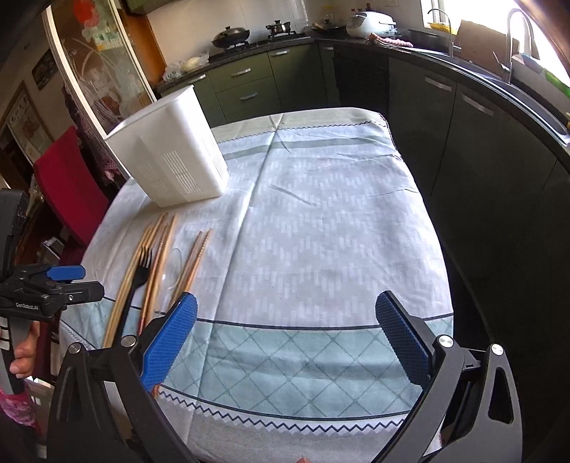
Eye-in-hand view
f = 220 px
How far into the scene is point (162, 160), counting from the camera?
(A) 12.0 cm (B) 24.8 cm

(B) 24.8 cm

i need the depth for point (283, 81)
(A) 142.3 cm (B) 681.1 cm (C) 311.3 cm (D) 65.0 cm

(A) 142.3 cm

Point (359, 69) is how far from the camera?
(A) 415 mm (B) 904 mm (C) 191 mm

(B) 904 mm

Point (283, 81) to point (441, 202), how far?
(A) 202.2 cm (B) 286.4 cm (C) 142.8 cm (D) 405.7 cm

(C) 142.8 cm

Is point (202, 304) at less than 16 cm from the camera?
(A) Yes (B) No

(B) No

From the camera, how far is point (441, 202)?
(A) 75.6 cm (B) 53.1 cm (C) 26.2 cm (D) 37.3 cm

(A) 75.6 cm

